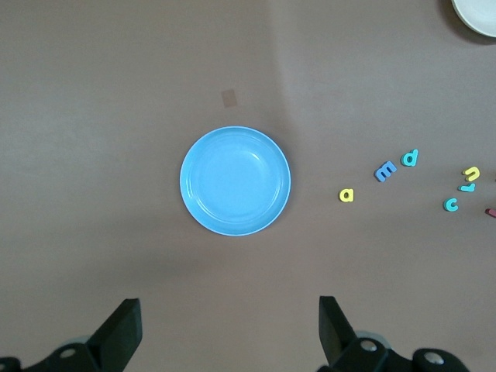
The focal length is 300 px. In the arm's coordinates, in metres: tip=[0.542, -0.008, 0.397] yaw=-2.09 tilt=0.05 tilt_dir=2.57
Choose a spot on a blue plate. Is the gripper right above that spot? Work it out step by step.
Blue plate: pixel (235, 180)
Spot straight below the gripper: (245, 192)
Error right in the picture ≈ -0.018 m
Error up in the picture ≈ 0.023 m
Picture right, in the arm's axes = (cos(yaw), sin(yaw)) = (cos(-2.09), sin(-2.09)) = (-0.496, -0.868)
Picture up, in the arm's axes = (-sin(yaw), cos(yaw)) = (0.868, -0.496)
Move = error right · picture right + error up · picture up = -0.018 · (-0.496, -0.868) + 0.023 · (0.868, -0.496) = (0.029, 0.004) m
New position = tip + move = (0.542, -0.008) + (0.029, 0.004) = (0.571, -0.004) m
Distance to move = √(0.029² + 0.004²) = 0.029 m
Lined up (within 0.02 m)? 0.029 ≥ 0.02, so no
